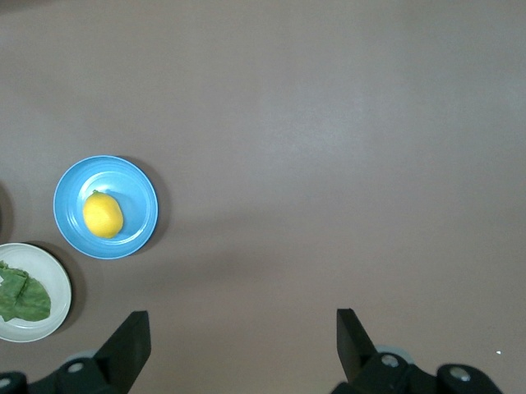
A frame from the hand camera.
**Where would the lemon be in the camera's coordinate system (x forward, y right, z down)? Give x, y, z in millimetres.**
(561, -289, 23)

